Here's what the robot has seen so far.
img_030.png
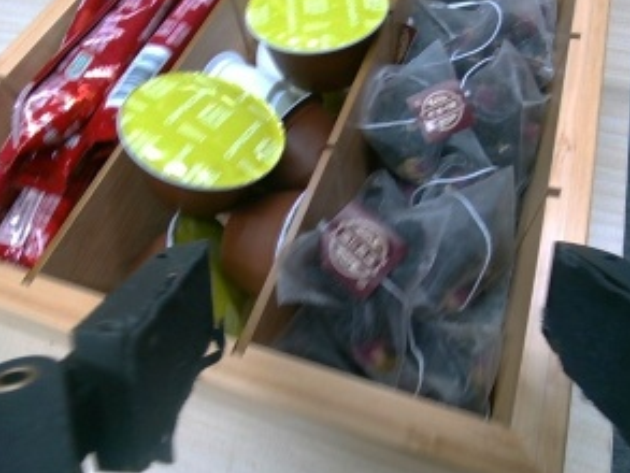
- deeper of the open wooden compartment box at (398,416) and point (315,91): Point (315,91).
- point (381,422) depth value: 10.9cm.
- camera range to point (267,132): 16.5cm.
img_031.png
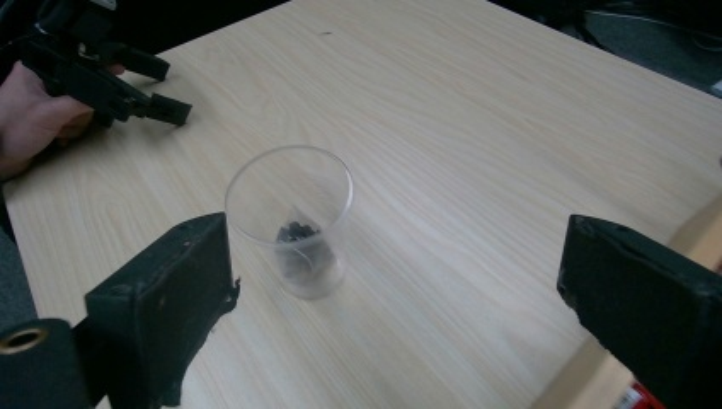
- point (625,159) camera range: 32.8cm.
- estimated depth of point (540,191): 31.1cm.
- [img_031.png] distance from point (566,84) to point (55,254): 50.4cm.
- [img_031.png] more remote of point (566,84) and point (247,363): Point (566,84).
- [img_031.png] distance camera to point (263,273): 27.6cm.
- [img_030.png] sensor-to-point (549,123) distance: 15.9cm.
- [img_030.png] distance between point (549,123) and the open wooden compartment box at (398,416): 11.4cm.
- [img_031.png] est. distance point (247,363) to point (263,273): 6.4cm.
